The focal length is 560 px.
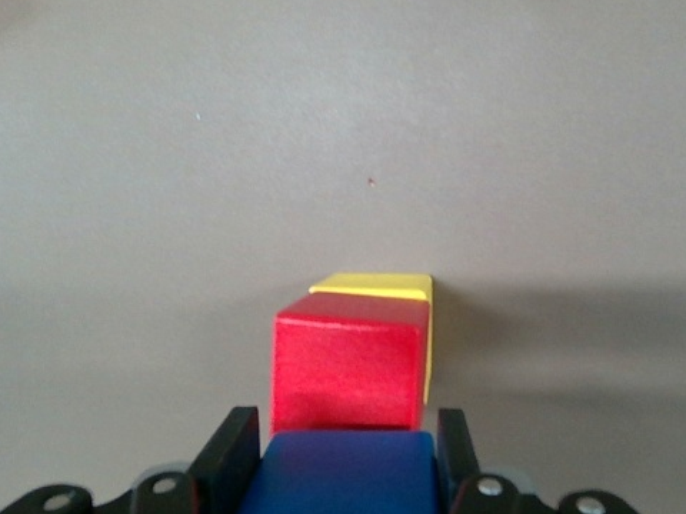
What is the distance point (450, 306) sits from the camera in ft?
0.89

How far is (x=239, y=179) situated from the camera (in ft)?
0.94

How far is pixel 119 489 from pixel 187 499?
240mm

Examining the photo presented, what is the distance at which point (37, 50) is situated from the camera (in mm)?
301

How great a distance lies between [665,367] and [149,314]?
261 mm

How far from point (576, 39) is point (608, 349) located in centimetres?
14.7

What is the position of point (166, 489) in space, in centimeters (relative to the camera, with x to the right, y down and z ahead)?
(-3.6, 4.7, 11.7)

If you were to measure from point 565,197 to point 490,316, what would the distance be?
67mm

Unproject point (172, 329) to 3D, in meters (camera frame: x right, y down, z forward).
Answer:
(-0.090, 0.038, 0.302)

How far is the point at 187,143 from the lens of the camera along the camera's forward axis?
28.9 cm

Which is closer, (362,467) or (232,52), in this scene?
(362,467)

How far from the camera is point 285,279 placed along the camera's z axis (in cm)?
28.6

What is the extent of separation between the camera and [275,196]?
0.927 ft

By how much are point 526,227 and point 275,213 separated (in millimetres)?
125

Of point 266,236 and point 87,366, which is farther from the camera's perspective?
point 87,366

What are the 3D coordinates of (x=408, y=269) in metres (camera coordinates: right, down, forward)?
(0.032, 0.006, 0.272)

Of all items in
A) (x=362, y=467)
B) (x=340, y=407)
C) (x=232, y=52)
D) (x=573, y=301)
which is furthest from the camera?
(x=232, y=52)

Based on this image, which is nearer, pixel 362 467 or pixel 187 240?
pixel 362 467

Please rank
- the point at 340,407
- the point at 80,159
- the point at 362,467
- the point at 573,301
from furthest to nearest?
the point at 80,159 → the point at 573,301 → the point at 340,407 → the point at 362,467

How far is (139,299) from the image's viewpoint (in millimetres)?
304

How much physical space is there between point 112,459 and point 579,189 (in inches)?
11.26

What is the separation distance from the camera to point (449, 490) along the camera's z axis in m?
0.12

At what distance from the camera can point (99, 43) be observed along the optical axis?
29.3 centimetres
